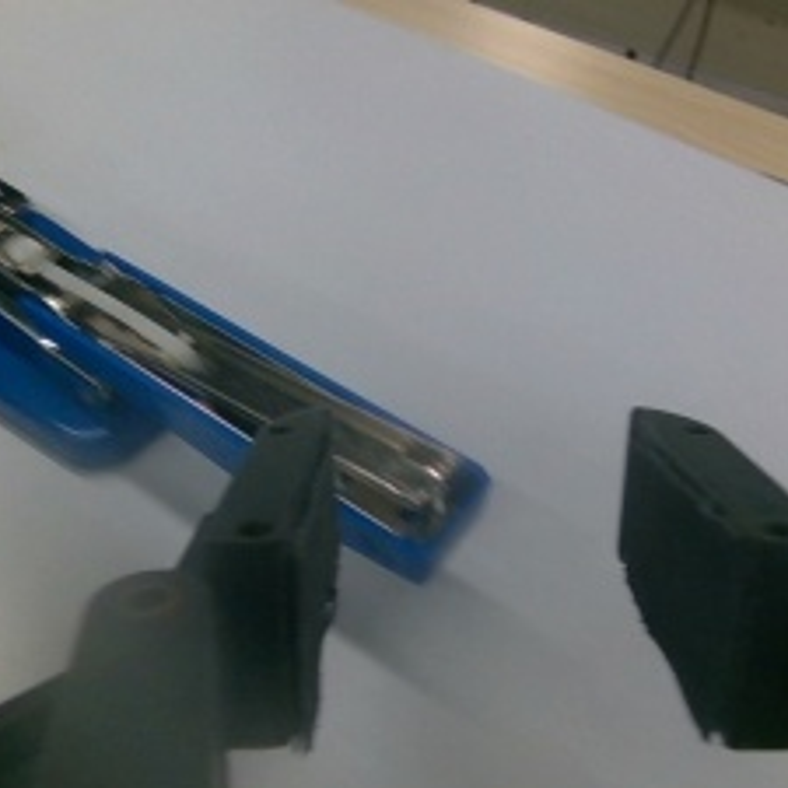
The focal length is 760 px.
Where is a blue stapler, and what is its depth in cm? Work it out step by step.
Pixel: (71, 341)
Edges: (53, 450), (155, 279)
Size in pixels = sqrt((155 - 53)^2 + (450 - 279)^2) = 199 px
Physical size ≈ 4.7 cm
Distance from the camera = focal length * physical size / size in pixels = 760 * 4.7 / 199 = 17.9 cm
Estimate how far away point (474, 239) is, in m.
0.251
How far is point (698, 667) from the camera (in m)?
0.078
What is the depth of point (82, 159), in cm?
26.7
